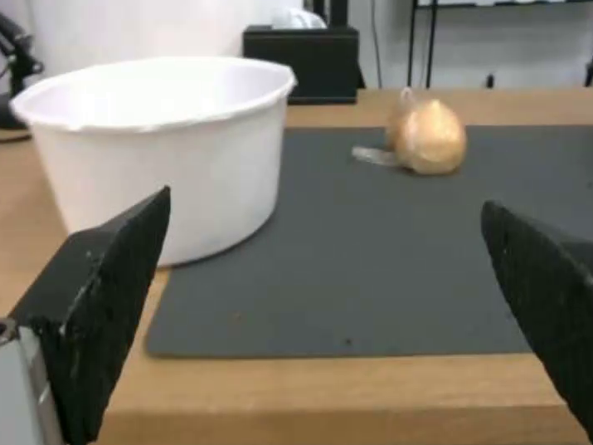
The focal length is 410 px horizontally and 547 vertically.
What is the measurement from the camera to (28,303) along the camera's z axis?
0.080 m

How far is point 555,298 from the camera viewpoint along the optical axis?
93 millimetres

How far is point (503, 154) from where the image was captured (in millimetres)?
500

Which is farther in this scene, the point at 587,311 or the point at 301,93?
the point at 301,93

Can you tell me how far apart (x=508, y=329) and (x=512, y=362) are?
0.025m

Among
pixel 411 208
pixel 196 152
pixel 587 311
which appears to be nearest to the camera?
pixel 587 311

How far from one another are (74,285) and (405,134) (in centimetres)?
40.3

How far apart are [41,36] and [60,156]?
669mm

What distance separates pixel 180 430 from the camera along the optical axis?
218 mm

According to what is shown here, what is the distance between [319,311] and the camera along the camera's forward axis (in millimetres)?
268

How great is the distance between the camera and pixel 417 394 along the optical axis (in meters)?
0.220

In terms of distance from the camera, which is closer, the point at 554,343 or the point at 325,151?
the point at 554,343

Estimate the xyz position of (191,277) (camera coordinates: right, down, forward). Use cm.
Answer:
(-7.7, 3.0, 29.6)

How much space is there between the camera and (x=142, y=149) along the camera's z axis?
0.259 metres

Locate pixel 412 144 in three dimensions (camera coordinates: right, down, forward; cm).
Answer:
(12.6, -6.4, 43.5)

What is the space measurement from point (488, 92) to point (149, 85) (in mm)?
646

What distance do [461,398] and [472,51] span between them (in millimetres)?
3206

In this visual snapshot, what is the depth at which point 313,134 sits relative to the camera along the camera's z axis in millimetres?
565

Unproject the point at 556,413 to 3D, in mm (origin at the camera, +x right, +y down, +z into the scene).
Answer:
(139, 76, 215)

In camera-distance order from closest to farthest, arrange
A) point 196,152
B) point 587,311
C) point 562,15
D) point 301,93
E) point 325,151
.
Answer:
point 587,311, point 196,152, point 325,151, point 301,93, point 562,15

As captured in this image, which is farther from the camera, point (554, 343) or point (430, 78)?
point (430, 78)

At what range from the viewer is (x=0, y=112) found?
23.75 inches

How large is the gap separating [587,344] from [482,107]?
0.679 metres
